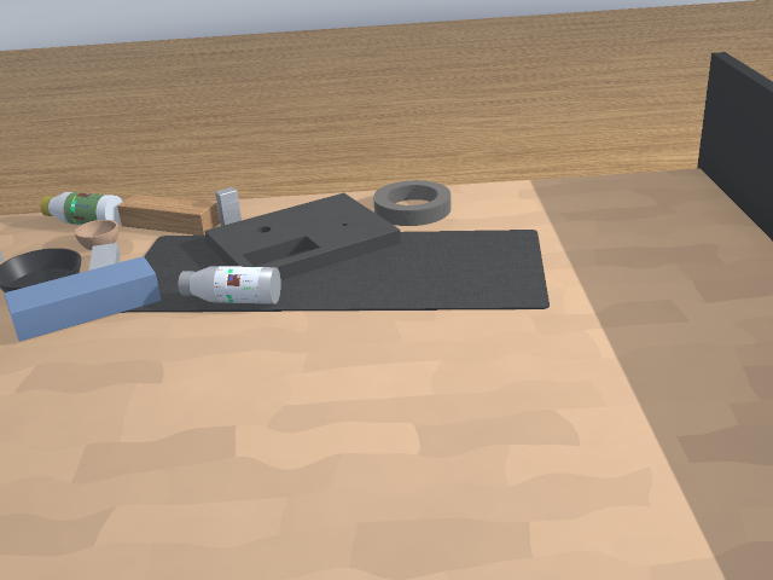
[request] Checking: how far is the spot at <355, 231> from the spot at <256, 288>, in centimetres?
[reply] 19.6 cm.
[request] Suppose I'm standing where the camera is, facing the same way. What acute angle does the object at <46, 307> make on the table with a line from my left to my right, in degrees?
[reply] 29 deg.
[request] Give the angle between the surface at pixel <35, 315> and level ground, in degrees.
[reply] 90 deg.
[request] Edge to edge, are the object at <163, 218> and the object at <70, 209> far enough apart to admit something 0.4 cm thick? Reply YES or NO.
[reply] YES.
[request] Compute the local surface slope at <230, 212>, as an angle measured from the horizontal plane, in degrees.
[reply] 89 deg.
